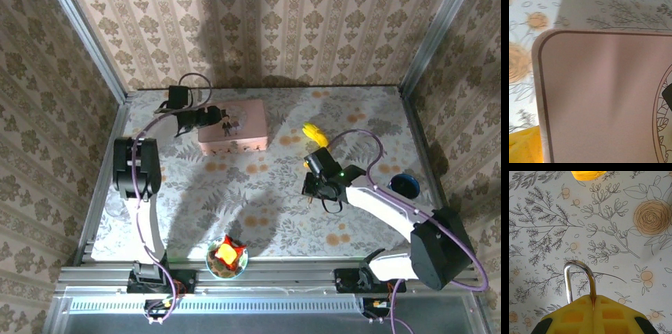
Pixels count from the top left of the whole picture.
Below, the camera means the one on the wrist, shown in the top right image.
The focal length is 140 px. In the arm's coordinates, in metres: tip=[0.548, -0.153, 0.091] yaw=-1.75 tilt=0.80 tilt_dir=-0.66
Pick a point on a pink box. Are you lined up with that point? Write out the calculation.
Pink box: pixel (598, 101)
Where the gripper would land if lowered straight down: (610, 131)
Error right in the picture ~ -0.016 m
Error up in the picture ~ 0.017 m
Picture right, in the arm's axes = (cos(yaw), sin(yaw)) = (cos(-1.75), sin(-1.75)) = (-0.178, -0.984)
Picture up, in the arm's axes = (-sin(yaw), cos(yaw)) = (0.984, -0.178)
Move = error right * picture right + error up * picture up = -0.016 * (-0.178, -0.984) + 0.017 * (0.984, -0.178) = (0.020, 0.013) m
Goal = tip + move = (0.548, -0.153) + (0.020, 0.013) = (0.568, -0.140) m
Distance to move = sqrt(0.020**2 + 0.013**2) = 0.024 m
Lined up (within 0.02 m)? 0.024 >= 0.02, so no
